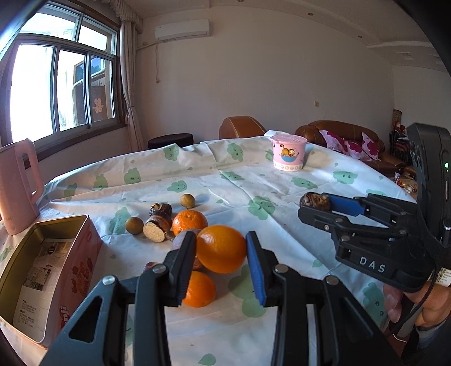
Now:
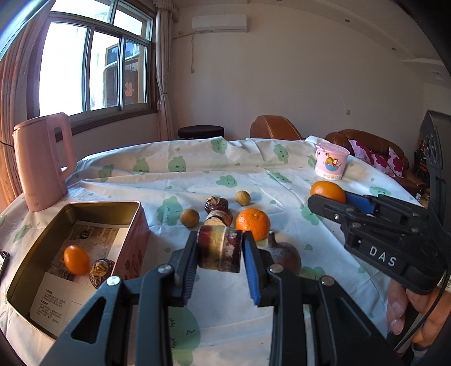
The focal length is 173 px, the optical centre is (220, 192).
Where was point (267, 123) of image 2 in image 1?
[232, 125]
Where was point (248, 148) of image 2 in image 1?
[200, 151]
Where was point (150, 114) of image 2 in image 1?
[120, 129]
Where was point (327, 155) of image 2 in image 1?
[282, 146]
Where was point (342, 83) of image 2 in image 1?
[308, 76]
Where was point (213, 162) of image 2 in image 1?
[166, 169]
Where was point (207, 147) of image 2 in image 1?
[160, 156]
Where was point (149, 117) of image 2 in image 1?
[118, 132]
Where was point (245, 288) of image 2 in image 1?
hidden
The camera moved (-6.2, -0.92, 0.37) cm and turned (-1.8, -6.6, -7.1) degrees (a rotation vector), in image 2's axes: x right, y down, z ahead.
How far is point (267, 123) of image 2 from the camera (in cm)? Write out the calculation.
Same point in image 1: (232, 125)
Lens distortion: too large to triangulate
Estimated depth: about 135.8 cm
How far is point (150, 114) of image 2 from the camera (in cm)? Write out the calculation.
Same point in image 1: (120, 129)
Lens distortion: too large to triangulate
Estimated depth: about 193.5 cm
